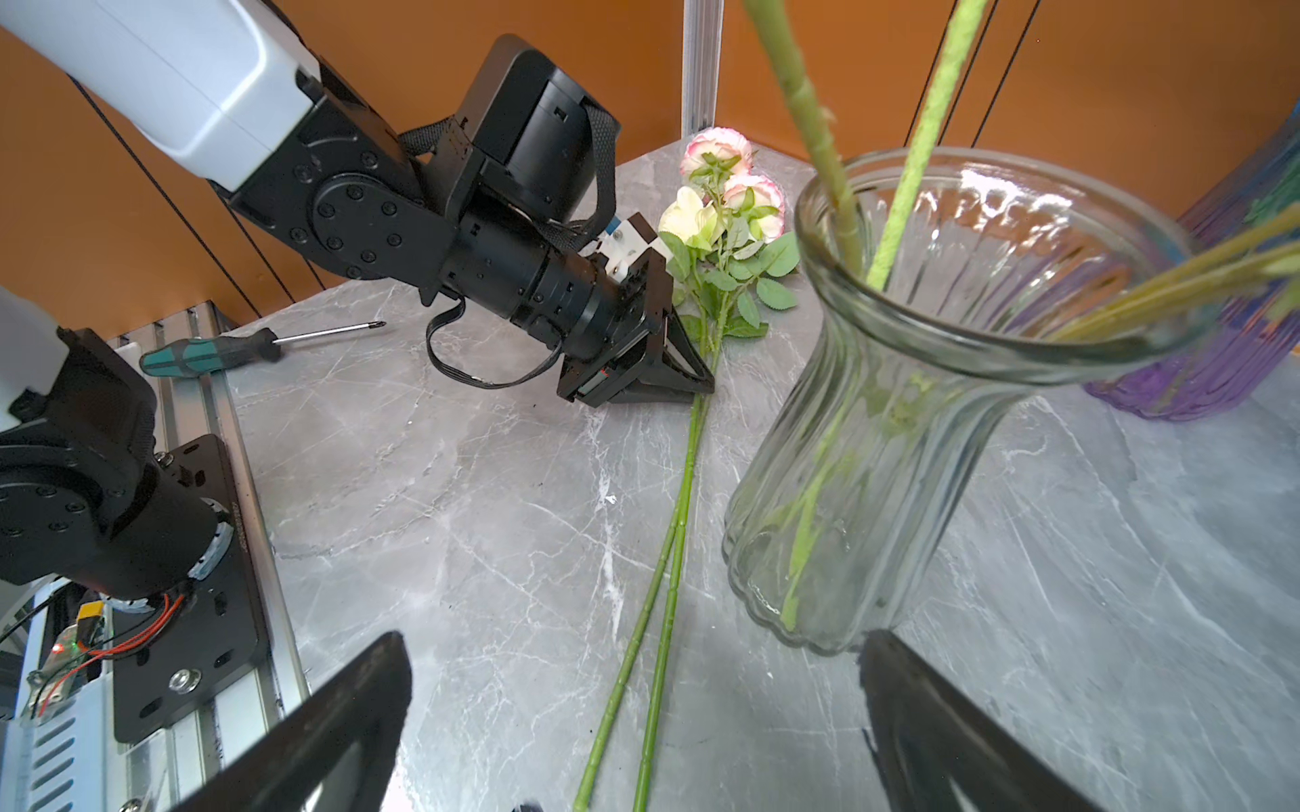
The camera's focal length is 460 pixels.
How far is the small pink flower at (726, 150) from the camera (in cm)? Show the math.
Physical size ≈ 7.5 cm
Edge pixels: (684, 155), (753, 148)
Size in the image = √((753 − 684)² + (155 − 148)²) = 69 px
Distance from the camera = focal length × physical size ÷ size in the image = 460 × 7.5 ÷ 69 = 50.0 cm
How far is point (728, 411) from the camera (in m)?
0.36
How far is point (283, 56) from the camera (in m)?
0.16
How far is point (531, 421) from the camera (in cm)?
36.9
